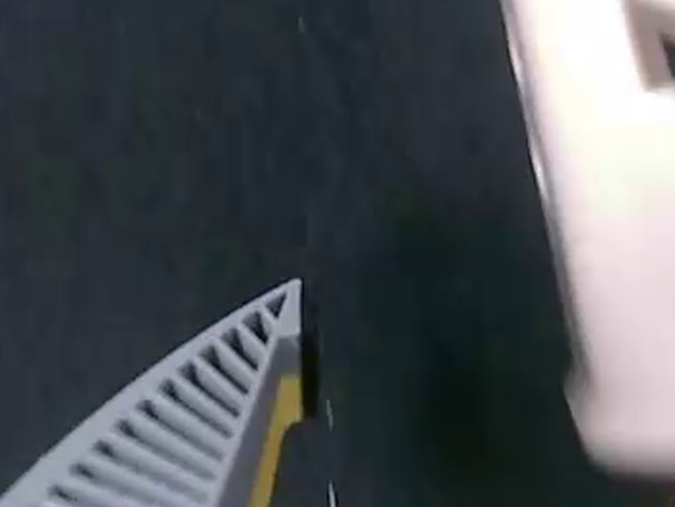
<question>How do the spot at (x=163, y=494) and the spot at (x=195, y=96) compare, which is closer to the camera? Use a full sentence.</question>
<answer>Looking at the spot at (x=163, y=494) and the spot at (x=195, y=96), what sits nearer the lens is the spot at (x=163, y=494).</answer>
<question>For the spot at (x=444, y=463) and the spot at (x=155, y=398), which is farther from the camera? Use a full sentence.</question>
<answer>In terms of distance to the camera, between the spot at (x=444, y=463) and the spot at (x=155, y=398) the larger belongs to the spot at (x=444, y=463).</answer>
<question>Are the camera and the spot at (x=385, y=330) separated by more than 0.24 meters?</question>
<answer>nope</answer>
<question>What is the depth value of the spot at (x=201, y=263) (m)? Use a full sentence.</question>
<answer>Relative to the camera, the spot at (x=201, y=263) sits at a depth of 0.157 meters.</answer>
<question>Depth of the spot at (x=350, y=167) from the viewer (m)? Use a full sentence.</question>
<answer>The camera sees the spot at (x=350, y=167) at a depth of 0.151 meters.</answer>
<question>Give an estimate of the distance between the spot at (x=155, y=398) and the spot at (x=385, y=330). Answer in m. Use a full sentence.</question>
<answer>Measured point to point, the spot at (x=155, y=398) and the spot at (x=385, y=330) are 0.053 meters apart.</answer>
